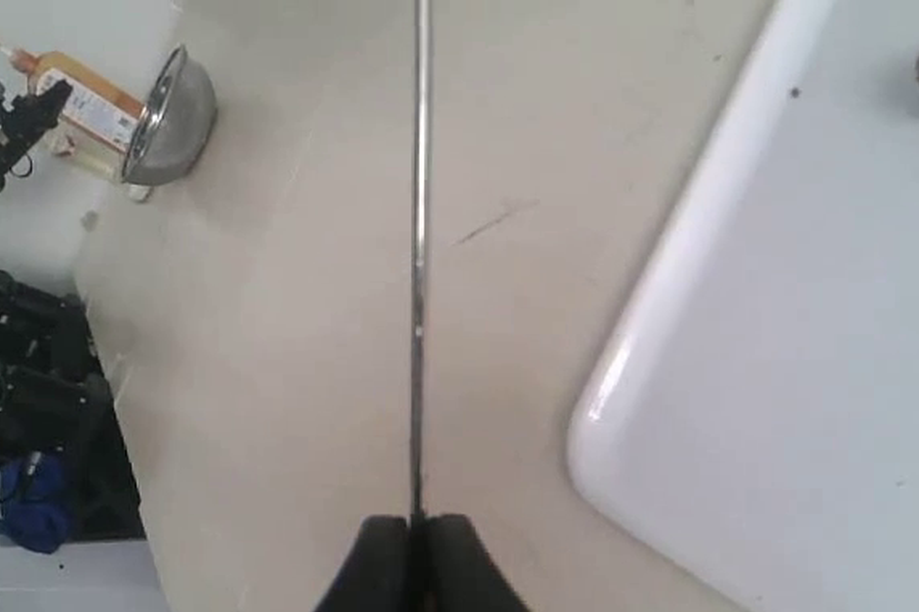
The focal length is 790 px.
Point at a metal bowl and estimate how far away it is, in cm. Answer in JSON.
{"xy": [174, 129], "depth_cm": 117.3}
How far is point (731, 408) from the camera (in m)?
0.266
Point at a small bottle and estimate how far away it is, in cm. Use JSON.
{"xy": [102, 105], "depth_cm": 147.6}
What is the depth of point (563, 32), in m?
0.448
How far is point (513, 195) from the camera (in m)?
0.429
